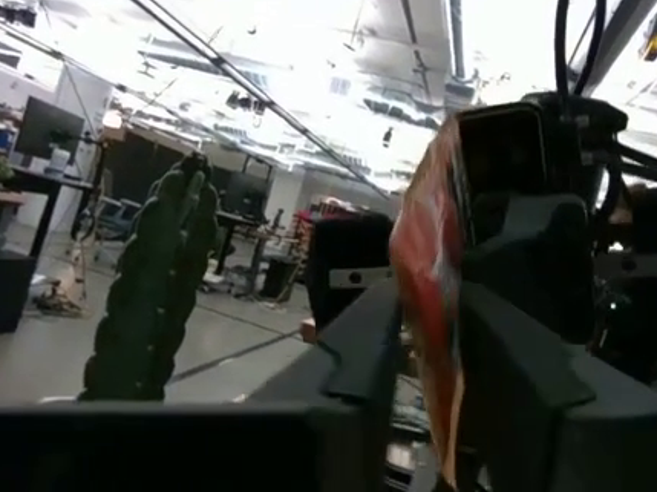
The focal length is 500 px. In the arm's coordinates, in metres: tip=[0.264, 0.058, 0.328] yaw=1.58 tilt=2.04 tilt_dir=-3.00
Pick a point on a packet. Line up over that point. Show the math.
Packet: pixel (435, 249)
Spot straight below the gripper: (438, 306)
Gap right in the picture ≈ -0.004 m
Gap up in the picture ≈ -0.013 m, after correcting for the viewing angle (in raw pixels, the point is above the landing spot)
Picture right, in the arm's axes = (cos(yaw), sin(yaw)) = (cos(1.58), sin(1.58)) = (-0.009, 1.000)
Picture up, in the arm's axes = (-sin(yaw), cos(yaw)) = (-1.000, -0.009)
Move = gap right · picture right + gap up · picture up = -0.004 · (-0.009, 1.000) + (-0.013) · (-1.000, -0.009) = (0.013, -0.004) m
Goal = tip + move = (0.264, 0.058) + (0.013, -0.004) = (0.277, 0.054) m
Length of the move = √(0.013² + (-0.004)²) = 0.014 m
Lined up before moving (within 0.02 m)? 0.014 < 0.02, so yes
